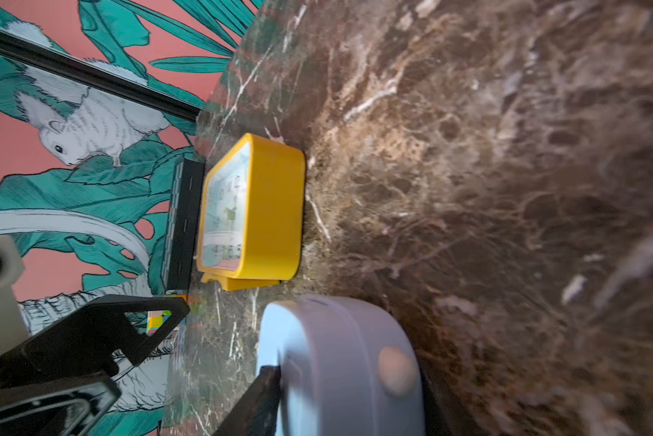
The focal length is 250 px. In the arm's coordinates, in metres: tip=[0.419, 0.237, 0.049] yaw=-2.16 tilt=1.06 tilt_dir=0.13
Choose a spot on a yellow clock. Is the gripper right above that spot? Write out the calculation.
Yellow clock: at (269, 212)
Spot straight below the gripper: (347, 377)
Error right in the image ≈ -0.081 m
Error up in the image ≈ 0.080 m
Image right, in the arm's axes = (cos(yaw), sin(yaw)) = (cos(-2.16), sin(-2.16)) = (-0.556, -0.831)
Image up, in the arm's axes = (-sin(yaw), cos(yaw)) = (0.831, -0.556)
Move = error right × image right + error up × image up = -0.081 × (-0.556, -0.831) + 0.080 × (0.831, -0.556) = (0.112, 0.023) m
Goal = tip + move = (0.419, 0.237) + (0.112, 0.023) = (0.531, 0.260) m
Length of the move = √(0.112² + 0.023²) = 0.114 m
Lined up (within 0.02 m)? 0.114 ≥ 0.02, so no
